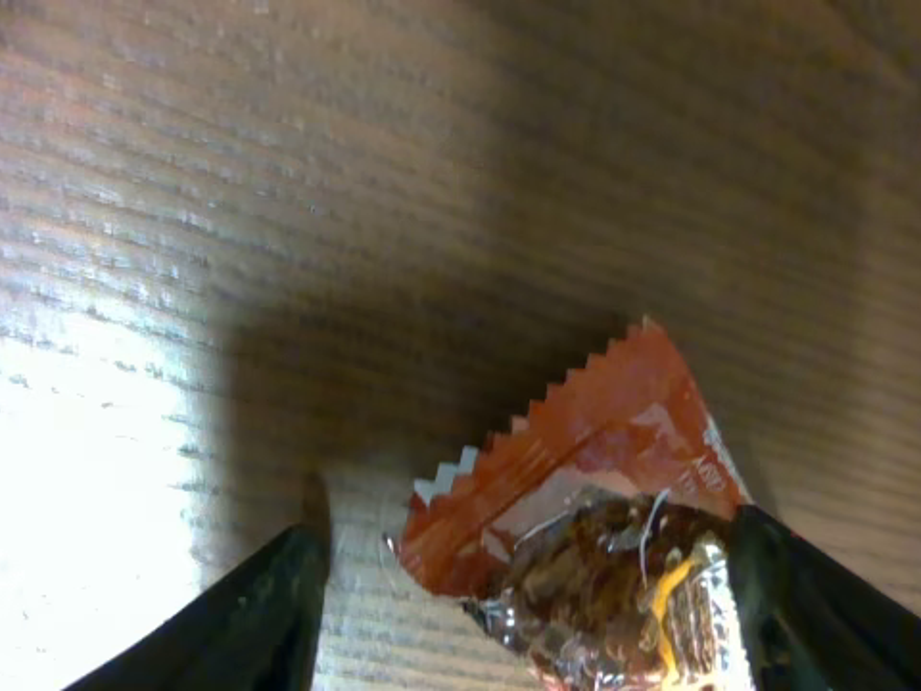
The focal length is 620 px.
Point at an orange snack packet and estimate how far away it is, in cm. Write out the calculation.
Location: (618, 434)
Edge pixels: (399, 556), (706, 411)
Size in pixels = √((706 − 399)² + (556 − 411)²) = 340 px
Real size ≈ 5.0 cm
Depth = focal length × real size ÷ size in pixels = 620 × 5.0 ÷ 340 = 9.1 cm
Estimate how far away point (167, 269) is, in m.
0.086
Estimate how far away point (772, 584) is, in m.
0.080
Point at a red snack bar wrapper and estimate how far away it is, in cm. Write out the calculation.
Location: (566, 526)
Edge pixels: (503, 643), (735, 475)
Size in pixels = √((735 − 503)² + (643 − 475)²) = 286 px
Real size ≈ 4.3 cm
Depth = focal length × real size ÷ size in pixels = 620 × 4.3 ÷ 286 = 9.3 cm
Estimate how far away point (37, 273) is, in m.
0.082
